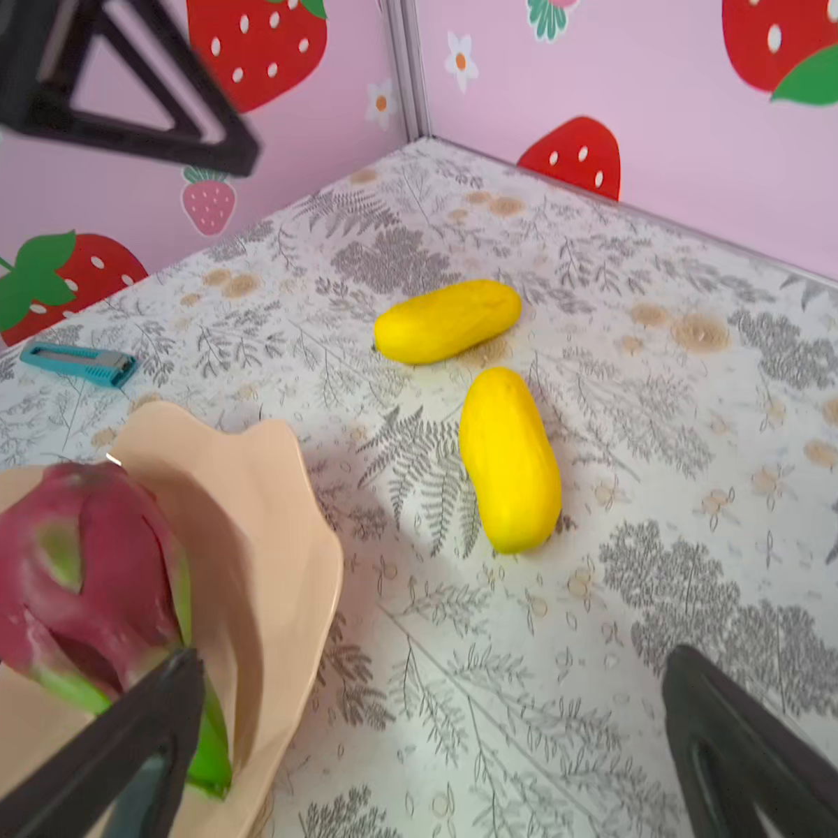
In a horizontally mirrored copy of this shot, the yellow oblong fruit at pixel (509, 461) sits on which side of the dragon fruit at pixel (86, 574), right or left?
left
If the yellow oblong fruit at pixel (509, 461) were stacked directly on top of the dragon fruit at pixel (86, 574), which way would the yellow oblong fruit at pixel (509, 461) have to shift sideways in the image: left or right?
left
